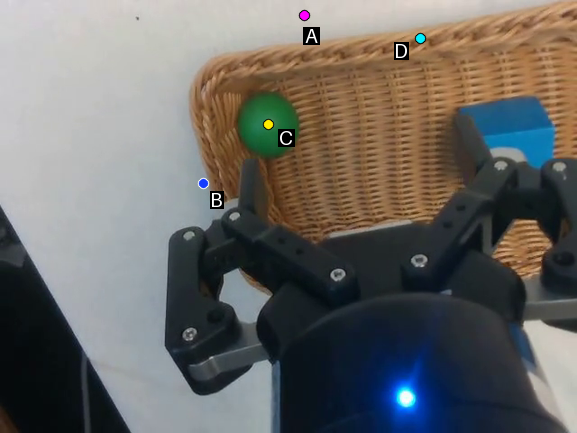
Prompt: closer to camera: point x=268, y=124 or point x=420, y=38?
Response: point x=420, y=38

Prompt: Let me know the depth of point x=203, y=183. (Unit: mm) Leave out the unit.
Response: 459

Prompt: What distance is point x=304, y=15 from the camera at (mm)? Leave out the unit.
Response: 372

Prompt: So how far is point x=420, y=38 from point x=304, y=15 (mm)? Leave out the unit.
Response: 93

